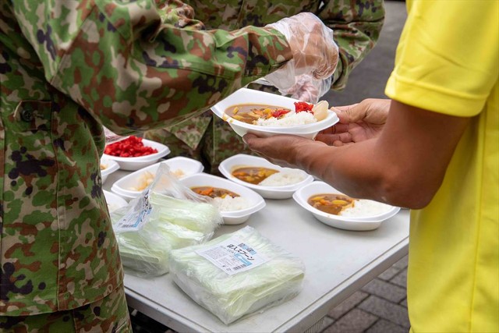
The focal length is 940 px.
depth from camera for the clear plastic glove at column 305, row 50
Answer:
147.3 centimeters
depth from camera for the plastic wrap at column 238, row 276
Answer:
154.9 centimeters
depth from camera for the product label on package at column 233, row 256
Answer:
160.3 centimeters
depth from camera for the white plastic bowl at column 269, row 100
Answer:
174.6 centimeters
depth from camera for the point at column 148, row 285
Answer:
161.6 centimeters
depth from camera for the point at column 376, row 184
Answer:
119.9 centimeters
